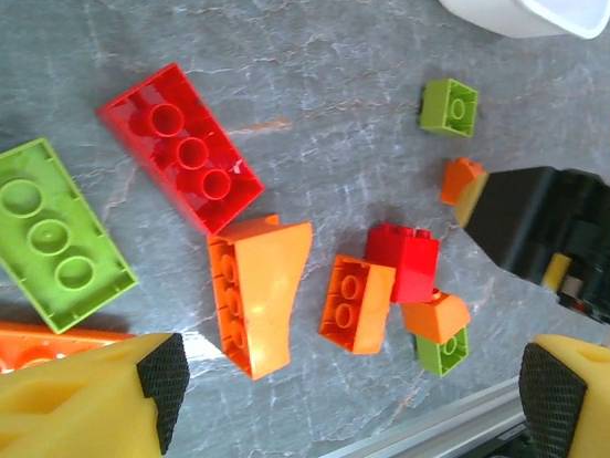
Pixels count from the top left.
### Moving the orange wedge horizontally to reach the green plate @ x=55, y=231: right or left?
left

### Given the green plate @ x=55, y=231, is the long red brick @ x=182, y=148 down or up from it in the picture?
up

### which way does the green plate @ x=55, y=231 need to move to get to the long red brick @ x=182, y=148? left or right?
right

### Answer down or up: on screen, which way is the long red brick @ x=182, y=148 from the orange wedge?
up

